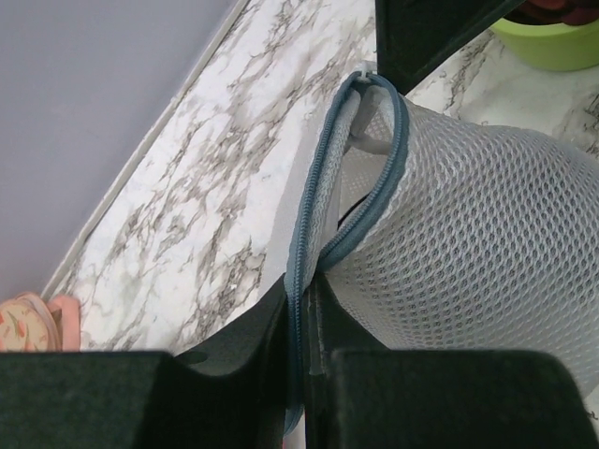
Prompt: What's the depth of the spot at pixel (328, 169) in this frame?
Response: around 5.2 inches

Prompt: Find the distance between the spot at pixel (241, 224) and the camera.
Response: around 18.4 inches

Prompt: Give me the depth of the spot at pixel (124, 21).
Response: around 22.3 inches

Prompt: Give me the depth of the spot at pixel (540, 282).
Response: around 5.7 inches

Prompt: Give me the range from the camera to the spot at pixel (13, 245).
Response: around 24.8 inches

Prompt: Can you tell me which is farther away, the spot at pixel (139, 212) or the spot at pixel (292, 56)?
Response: the spot at pixel (139, 212)

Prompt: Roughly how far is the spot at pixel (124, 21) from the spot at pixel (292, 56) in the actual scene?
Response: around 9.7 inches

